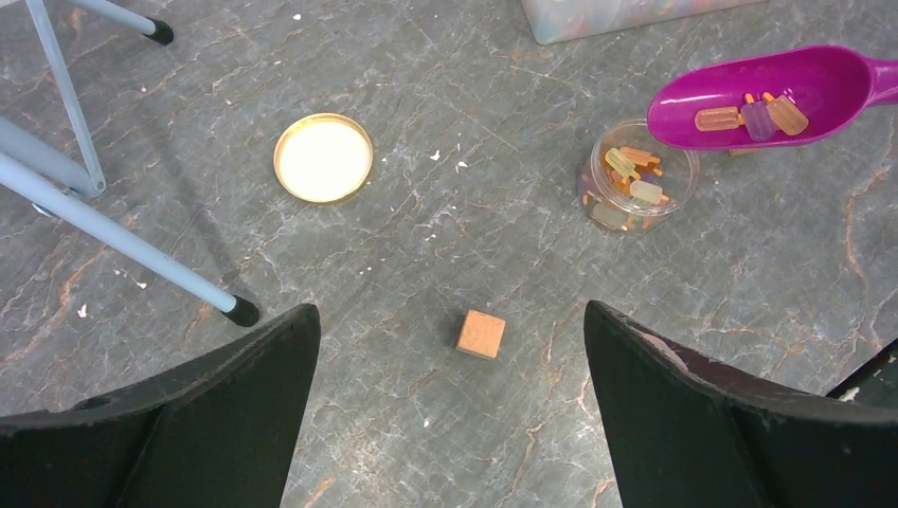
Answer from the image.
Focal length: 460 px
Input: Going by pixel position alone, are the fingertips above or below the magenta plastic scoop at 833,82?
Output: Below.
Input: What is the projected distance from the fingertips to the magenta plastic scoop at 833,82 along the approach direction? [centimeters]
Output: 17.0 cm.
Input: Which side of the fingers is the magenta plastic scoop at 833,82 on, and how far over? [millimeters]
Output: 229 mm to the right.
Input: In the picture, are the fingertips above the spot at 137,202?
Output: No.
